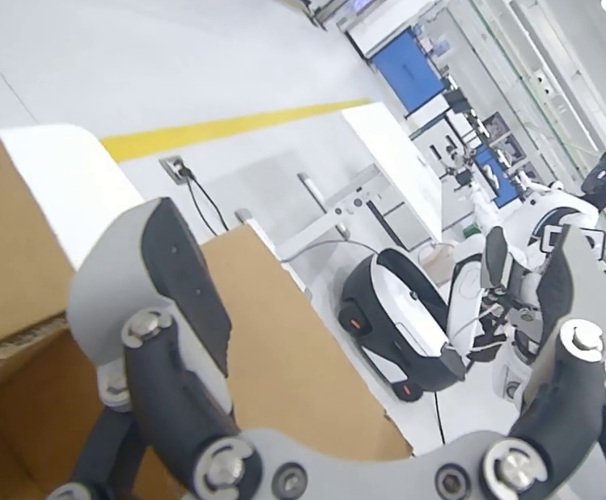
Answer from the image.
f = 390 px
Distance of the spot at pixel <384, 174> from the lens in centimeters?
134 centimetres
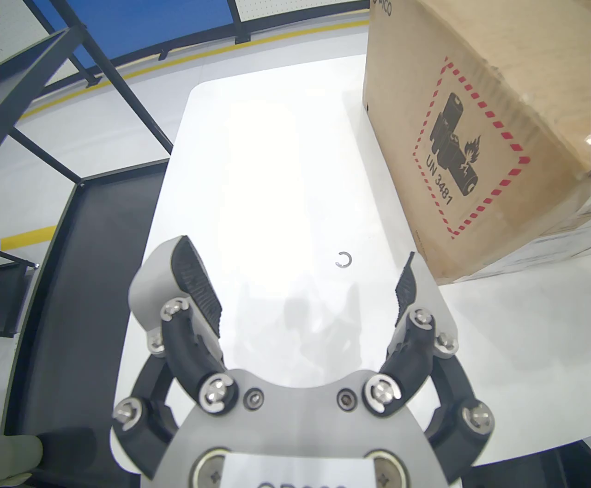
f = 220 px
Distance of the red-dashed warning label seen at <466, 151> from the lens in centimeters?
13 centimetres
